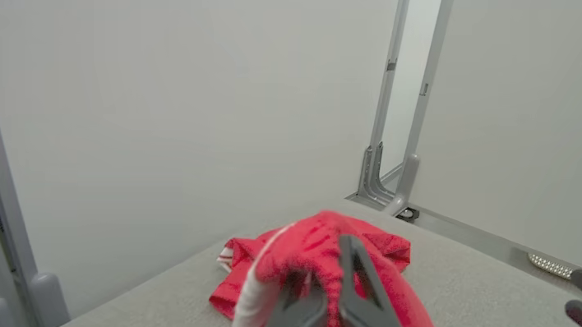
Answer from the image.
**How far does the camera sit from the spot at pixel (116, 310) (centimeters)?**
37.8 centimeters.

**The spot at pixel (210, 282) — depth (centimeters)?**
42.3 centimeters.

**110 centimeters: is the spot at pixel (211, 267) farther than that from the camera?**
No.

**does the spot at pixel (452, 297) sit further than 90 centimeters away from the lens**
No.

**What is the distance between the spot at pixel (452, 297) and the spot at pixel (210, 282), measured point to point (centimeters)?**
26.7 centimeters.

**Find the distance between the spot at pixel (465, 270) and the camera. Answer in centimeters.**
48.5 centimeters.

